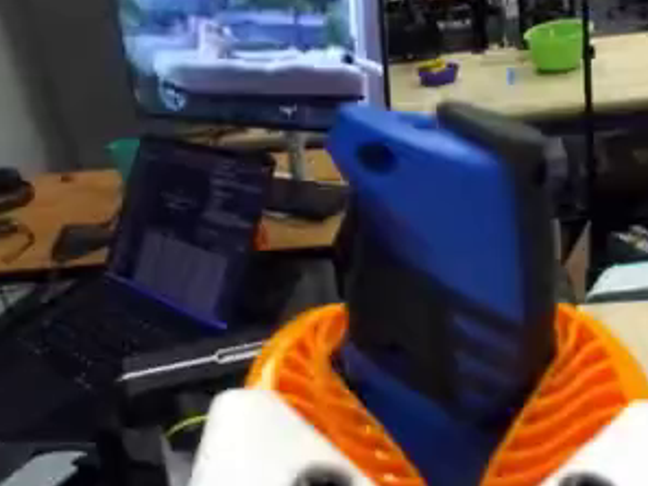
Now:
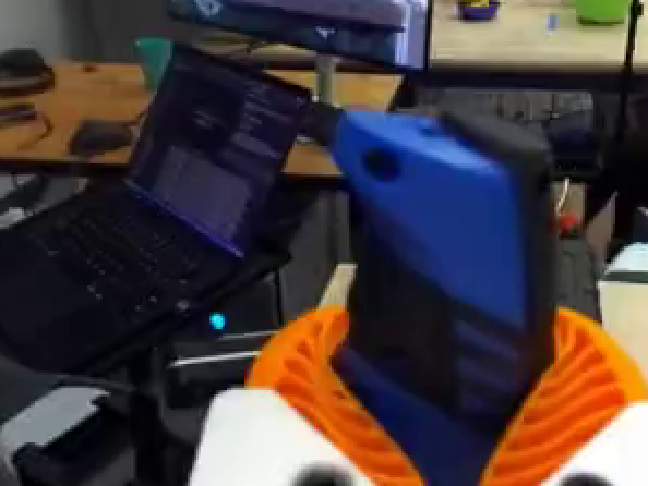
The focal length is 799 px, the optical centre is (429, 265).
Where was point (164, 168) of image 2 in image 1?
[142, 255]
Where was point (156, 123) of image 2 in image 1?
[129, 212]
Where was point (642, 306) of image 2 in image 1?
[624, 321]
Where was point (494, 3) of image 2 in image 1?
[452, 66]
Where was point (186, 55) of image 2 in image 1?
[152, 145]
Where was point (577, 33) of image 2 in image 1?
[536, 84]
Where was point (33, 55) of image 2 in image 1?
[11, 172]
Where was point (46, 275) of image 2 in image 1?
[34, 373]
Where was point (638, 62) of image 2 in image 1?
[597, 101]
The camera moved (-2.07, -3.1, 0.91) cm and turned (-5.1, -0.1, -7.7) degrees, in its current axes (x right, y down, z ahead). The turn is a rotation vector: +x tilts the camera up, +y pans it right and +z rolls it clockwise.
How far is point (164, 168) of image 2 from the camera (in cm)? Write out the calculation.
Match in image 1: (142, 255)
Lens distortion: small
With the camera's turn undone = (142, 255) rotated by (5.1, 0.1, 7.7) degrees = (150, 145)
Parallax in y = 145 - 168 = -23 px
Pixels from centre = 145 - 265 = -120 px
Depth = (focal length * move down - pixels from centre * move ahead) / parallax = (799 * (-3.1) - (-120) * 0.91) / (-23) = (-2476.9 - (-109.2)) / (-23) = -2367.7 / (-23) = 102.9 cm
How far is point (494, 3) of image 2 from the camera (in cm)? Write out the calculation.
Match in image 1: (452, 66)
Lens distortion: small
With the camera's turn undone = (452, 66) rotated by (5.1, 0.1, 7.7) degrees = (486, -6)
Parallax in y = -6 - 3 = -9 px, too small to triangulate
Depth ~ 254.8 cm
